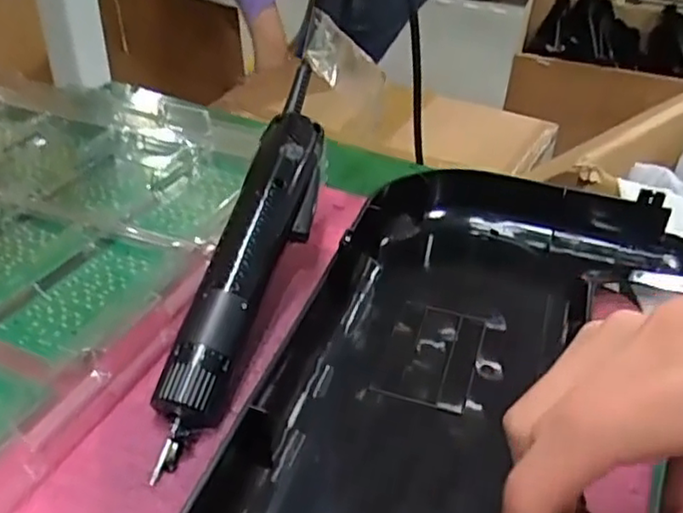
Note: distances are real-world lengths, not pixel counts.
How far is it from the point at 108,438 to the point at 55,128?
328 millimetres

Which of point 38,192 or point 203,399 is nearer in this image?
point 203,399

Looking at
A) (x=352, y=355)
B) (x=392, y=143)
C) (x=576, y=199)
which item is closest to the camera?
(x=352, y=355)

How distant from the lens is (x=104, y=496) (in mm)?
298

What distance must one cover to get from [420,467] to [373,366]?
70 mm

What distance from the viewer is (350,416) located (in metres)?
0.33

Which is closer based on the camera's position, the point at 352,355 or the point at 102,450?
the point at 102,450

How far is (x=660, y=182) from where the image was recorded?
0.62 meters

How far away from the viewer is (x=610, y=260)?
436 millimetres

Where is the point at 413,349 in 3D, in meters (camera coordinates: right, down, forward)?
(0.041, 0.053, 0.385)

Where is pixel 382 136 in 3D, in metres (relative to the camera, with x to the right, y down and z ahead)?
(0.069, -0.201, 1.128)

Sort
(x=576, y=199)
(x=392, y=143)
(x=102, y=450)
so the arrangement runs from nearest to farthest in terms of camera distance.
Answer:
(x=102, y=450) → (x=576, y=199) → (x=392, y=143)

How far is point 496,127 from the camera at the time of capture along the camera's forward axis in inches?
47.24

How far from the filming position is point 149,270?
1.350 feet

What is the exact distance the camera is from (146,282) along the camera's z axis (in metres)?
0.40

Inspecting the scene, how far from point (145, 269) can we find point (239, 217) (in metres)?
0.08

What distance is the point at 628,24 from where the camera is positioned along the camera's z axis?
1788mm

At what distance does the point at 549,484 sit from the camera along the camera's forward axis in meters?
0.18

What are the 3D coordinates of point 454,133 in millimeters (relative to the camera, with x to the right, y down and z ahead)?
(204, -221, 1215)

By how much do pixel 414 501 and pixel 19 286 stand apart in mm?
258

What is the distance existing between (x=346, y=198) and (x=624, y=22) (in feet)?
5.24

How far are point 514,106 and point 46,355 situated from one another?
1.28m

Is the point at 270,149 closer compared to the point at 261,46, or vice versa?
the point at 270,149
